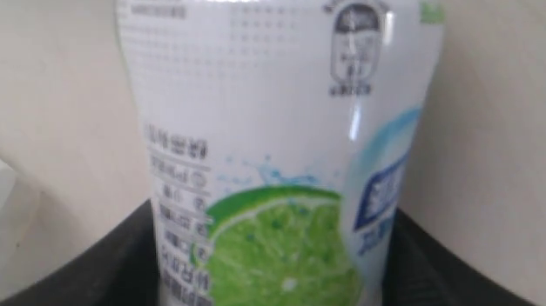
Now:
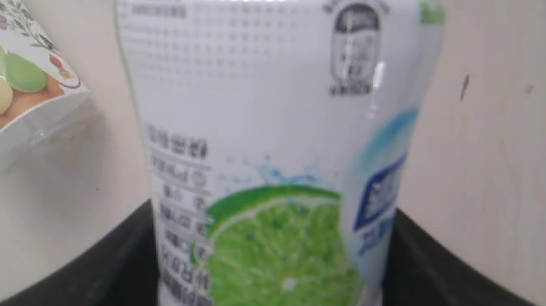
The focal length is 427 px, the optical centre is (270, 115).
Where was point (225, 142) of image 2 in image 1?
moved
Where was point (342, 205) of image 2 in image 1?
moved
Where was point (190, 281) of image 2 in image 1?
moved
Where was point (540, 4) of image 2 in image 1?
out of view
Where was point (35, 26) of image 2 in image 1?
out of view
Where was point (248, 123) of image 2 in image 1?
moved
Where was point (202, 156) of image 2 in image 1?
moved
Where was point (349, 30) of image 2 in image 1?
moved
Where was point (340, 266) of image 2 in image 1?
moved
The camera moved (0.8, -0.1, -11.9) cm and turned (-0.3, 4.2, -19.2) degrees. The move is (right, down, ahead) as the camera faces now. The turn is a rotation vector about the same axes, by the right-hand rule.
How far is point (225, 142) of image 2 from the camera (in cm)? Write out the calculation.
Match in image 1: it moved, so can't triangulate
Depth ≈ 7.0 cm
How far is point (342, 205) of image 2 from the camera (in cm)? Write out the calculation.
Match in image 1: it moved, so can't triangulate
Depth ≈ 7.5 cm
